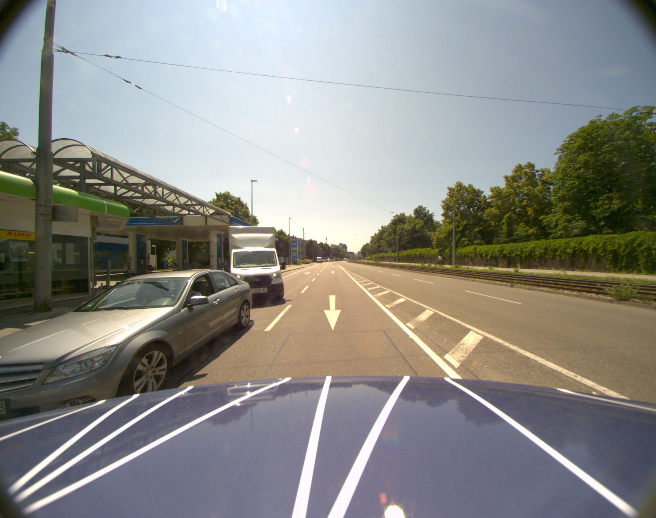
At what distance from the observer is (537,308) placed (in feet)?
23.9

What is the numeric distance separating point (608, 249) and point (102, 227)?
109 ft

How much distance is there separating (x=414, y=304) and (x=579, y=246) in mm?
21816

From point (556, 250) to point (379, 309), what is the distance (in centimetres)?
2439

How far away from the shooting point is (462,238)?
127ft

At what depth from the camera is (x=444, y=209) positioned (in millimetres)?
46479

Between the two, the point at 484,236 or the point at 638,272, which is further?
the point at 484,236

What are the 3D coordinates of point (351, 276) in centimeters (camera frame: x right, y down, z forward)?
(203, 135, 2119)

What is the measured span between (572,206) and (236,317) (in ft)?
103

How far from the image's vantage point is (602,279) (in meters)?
13.8

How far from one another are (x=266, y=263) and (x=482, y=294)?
9605 mm

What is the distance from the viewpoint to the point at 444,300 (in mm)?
8687

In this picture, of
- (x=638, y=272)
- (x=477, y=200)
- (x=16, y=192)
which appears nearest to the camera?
(x=16, y=192)

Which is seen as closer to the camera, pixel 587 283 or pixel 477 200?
pixel 587 283

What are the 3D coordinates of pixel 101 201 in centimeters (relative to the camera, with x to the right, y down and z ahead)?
(-872, -228, 883)

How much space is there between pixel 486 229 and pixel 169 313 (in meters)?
44.6

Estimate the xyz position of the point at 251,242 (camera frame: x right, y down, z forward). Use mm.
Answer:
(-3543, -854, 10520)

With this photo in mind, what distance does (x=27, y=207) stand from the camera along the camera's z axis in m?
7.36

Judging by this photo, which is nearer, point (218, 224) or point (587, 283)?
point (587, 283)

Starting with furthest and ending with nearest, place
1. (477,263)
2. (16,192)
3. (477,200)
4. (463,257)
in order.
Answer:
(477,200) → (463,257) → (477,263) → (16,192)

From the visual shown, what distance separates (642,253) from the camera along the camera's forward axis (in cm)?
1564

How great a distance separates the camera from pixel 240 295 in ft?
17.7

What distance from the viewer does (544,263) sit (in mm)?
23100
